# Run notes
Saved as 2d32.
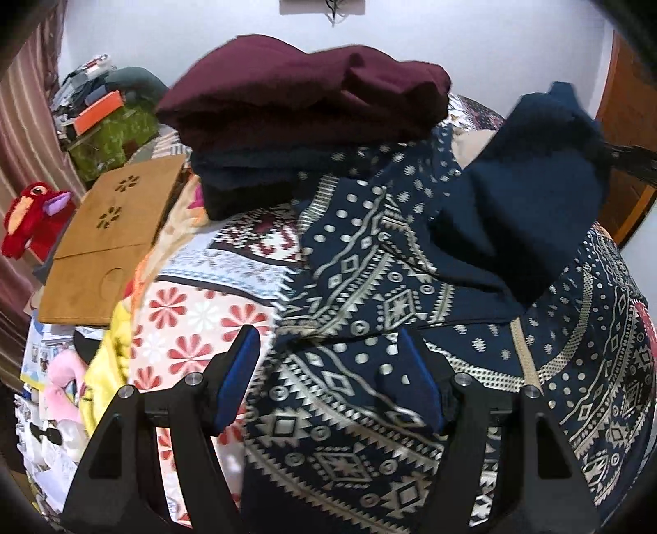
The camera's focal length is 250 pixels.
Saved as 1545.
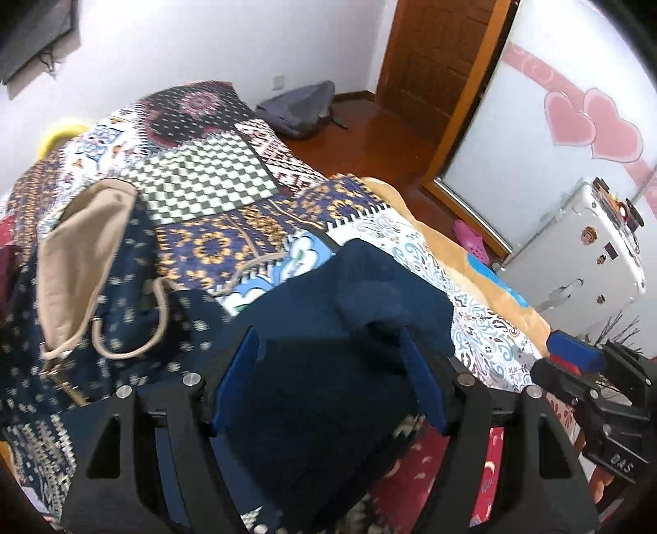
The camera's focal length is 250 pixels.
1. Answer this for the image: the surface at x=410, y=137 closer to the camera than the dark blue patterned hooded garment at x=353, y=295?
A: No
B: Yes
A
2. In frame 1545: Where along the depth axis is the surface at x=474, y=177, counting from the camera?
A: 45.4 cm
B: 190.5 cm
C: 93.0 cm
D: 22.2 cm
C
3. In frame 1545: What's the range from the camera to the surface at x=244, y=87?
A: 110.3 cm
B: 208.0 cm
A
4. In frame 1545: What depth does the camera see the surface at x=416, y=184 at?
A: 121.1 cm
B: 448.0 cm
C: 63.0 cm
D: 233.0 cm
A
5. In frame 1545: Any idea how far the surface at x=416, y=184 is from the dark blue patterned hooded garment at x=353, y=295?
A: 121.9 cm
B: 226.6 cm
A
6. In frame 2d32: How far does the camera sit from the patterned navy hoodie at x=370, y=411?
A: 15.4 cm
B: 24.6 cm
A
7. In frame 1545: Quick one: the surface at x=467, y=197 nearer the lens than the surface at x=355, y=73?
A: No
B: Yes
B
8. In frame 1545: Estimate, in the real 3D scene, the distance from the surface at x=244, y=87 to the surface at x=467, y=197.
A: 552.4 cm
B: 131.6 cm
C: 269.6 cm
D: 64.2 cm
B
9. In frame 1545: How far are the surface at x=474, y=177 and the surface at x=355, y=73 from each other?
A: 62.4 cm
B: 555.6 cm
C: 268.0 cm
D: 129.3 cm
D
